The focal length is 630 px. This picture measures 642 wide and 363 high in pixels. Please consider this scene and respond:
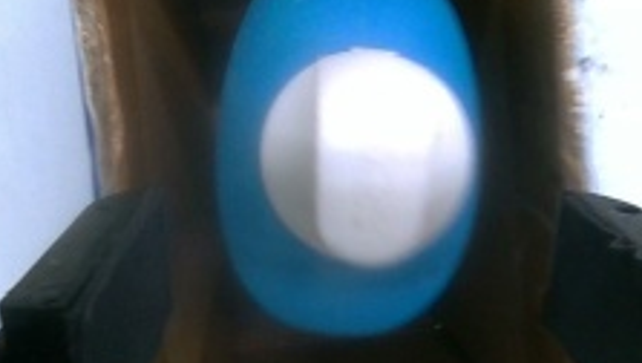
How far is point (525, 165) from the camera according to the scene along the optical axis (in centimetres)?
14.1

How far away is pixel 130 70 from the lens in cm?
13.0

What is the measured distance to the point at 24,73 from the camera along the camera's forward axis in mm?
292

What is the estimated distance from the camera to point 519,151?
0.478 feet

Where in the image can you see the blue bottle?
(349,151)

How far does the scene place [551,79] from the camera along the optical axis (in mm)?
135

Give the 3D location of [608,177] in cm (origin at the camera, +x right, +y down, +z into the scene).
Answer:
(13.4, -0.2, 29.7)

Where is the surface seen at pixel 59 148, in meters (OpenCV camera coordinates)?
(-0.125, -0.016, 0.292)

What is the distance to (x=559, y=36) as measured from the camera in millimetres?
131

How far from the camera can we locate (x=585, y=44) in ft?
0.970

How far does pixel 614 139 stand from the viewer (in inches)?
11.68
